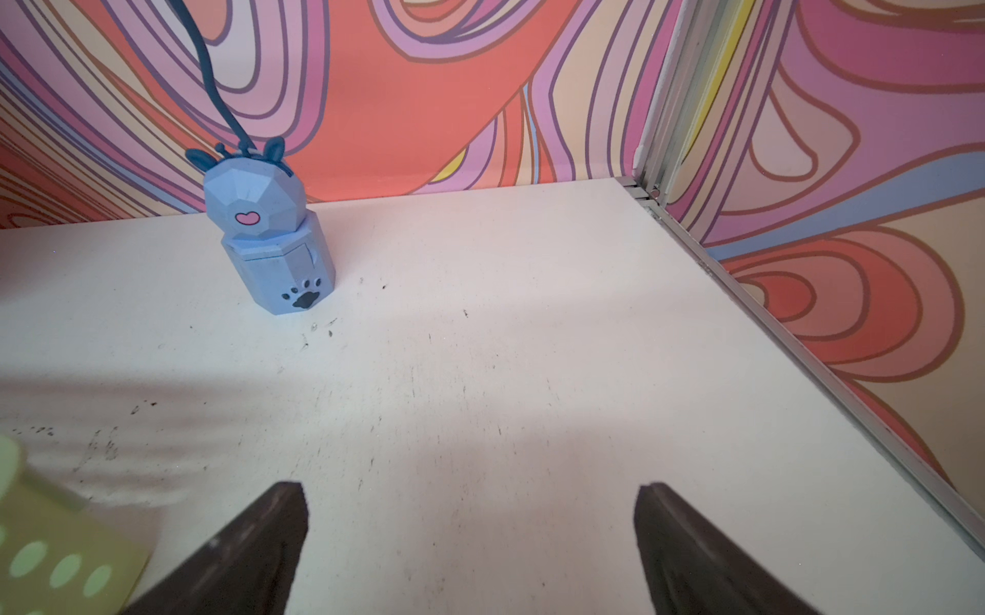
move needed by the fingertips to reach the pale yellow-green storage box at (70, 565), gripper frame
left: 5.6 inches; down: 1.6 inches; forward: 0.2 inches

